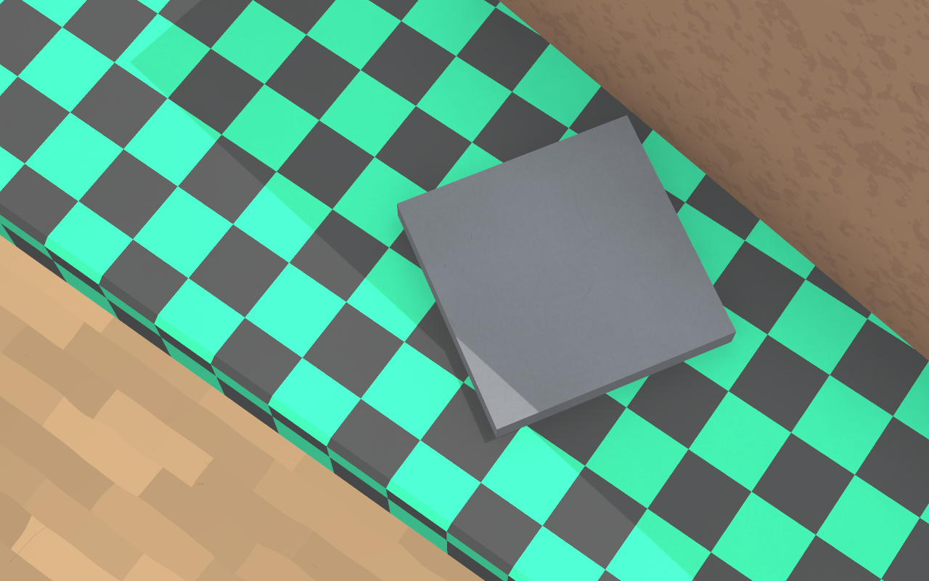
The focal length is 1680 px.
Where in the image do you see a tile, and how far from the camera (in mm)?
[564, 275], 405 mm

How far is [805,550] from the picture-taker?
0.390 meters

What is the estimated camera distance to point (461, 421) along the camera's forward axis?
40.0cm

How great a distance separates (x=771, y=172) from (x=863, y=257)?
0.029m

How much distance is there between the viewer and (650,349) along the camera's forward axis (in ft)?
1.308

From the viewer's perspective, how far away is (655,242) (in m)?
0.408

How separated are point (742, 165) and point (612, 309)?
4.7 cm

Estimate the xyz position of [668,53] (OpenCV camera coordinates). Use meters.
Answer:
(0.047, -0.055, 0.391)

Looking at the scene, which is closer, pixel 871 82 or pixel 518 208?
pixel 871 82

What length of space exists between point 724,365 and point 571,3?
3.76 inches

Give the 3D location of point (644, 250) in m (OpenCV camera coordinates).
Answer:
(0.044, -0.010, 0.407)

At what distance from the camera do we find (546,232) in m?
0.409

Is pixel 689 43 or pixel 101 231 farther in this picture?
pixel 101 231

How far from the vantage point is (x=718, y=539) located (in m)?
0.391

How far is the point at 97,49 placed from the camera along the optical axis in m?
0.435

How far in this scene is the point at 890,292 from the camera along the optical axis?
0.395 meters

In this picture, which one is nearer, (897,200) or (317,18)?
(897,200)
